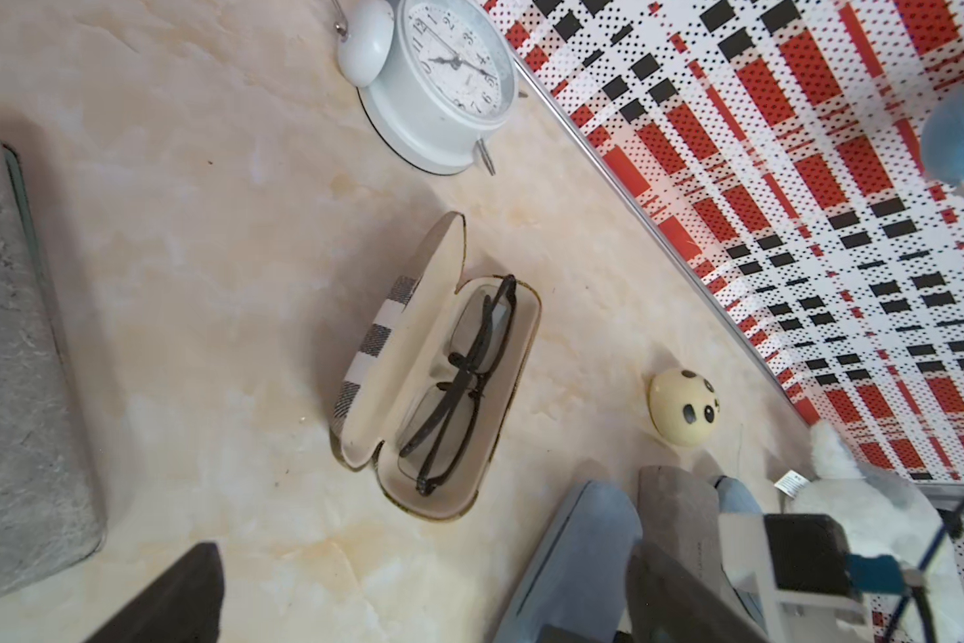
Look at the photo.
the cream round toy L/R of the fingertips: Right
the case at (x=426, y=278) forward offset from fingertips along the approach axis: 16.9 cm
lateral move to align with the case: Right by 0.3 cm
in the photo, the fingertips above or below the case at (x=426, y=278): Below
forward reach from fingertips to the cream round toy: 25.4 cm
